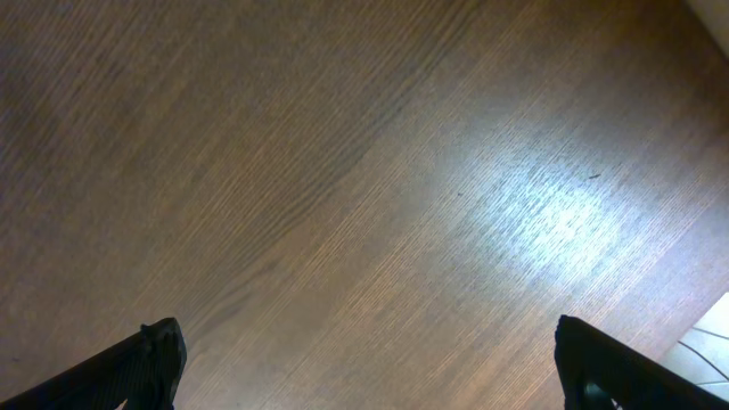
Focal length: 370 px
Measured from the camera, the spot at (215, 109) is 269mm away.
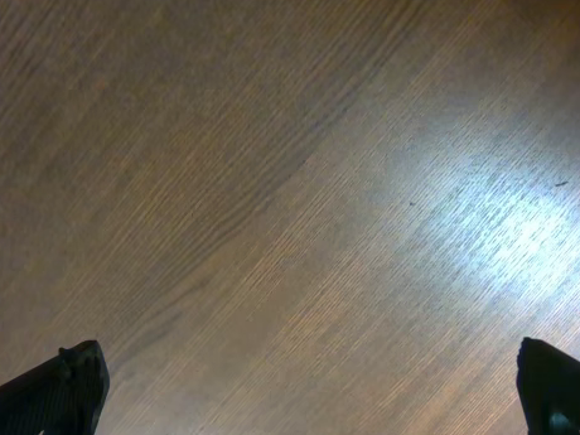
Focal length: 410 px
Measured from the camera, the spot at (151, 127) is 275mm away.
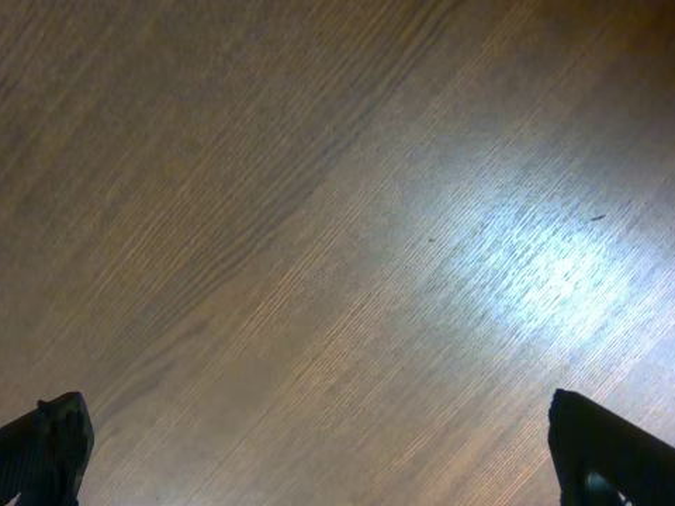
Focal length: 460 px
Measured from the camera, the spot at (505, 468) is 369mm away.
